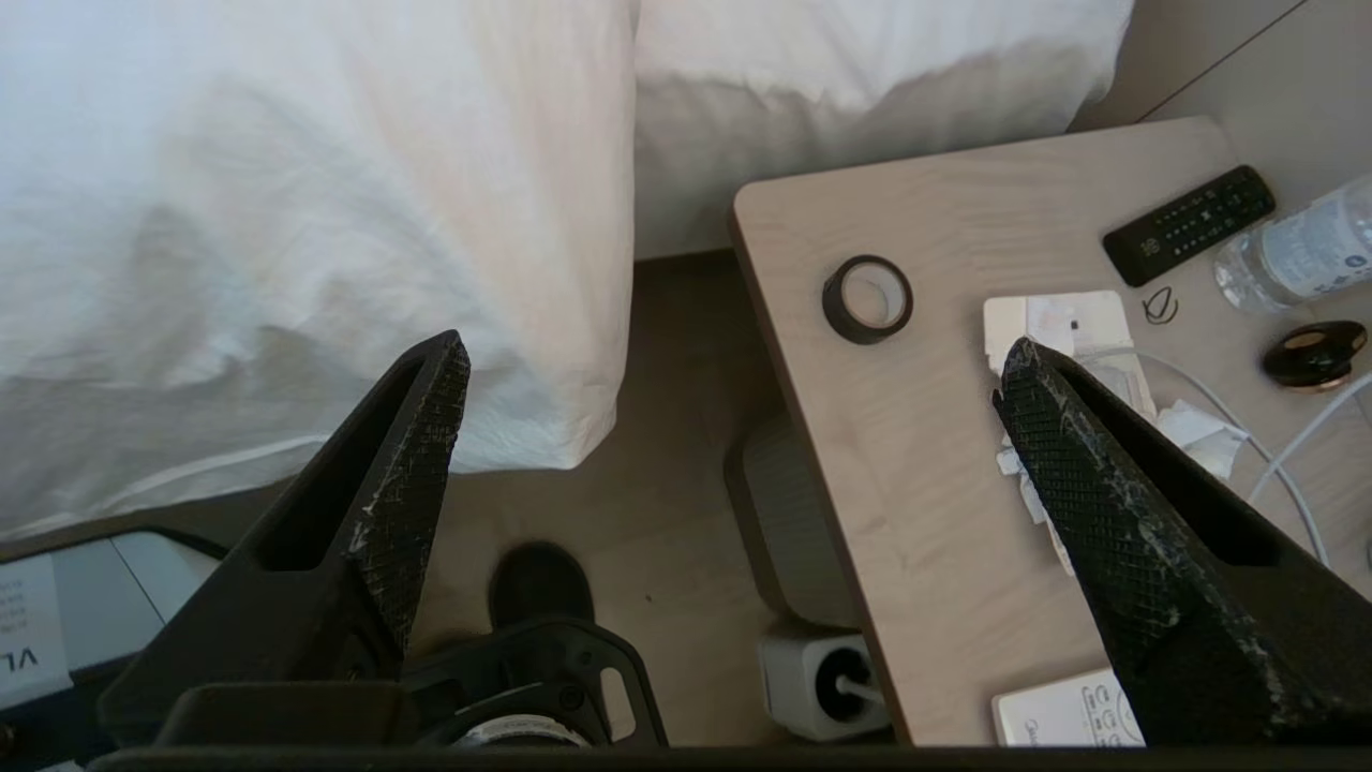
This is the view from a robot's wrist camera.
Operator: So how far away from us is the black remote in this picture?
Robot: Around 54.3 centimeters.
Operator: Can you estimate how wide the tape roll seen at 869,298 actually is?
Robot: Around 5.9 centimeters.
Operator: How far off is the tape roll seen at 869,298 from whoever took this picture?
Robot: Around 45.4 centimeters.
Operator: distance from camera to the bottle?
Robot: Around 46.8 centimeters.
